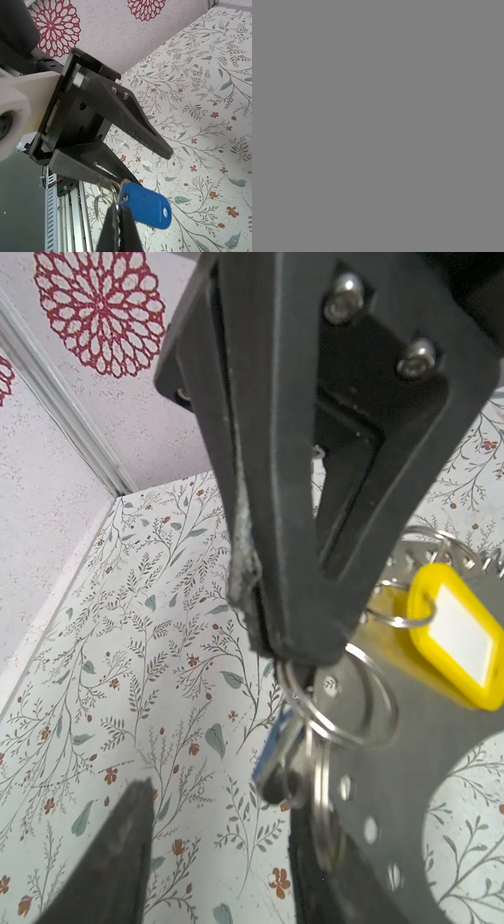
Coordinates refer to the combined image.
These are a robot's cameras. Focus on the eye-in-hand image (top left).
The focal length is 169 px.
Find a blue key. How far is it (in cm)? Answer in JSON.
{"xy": [144, 206], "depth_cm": 11.4}
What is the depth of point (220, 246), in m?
0.27
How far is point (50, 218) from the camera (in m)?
0.46
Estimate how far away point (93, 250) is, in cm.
35.9
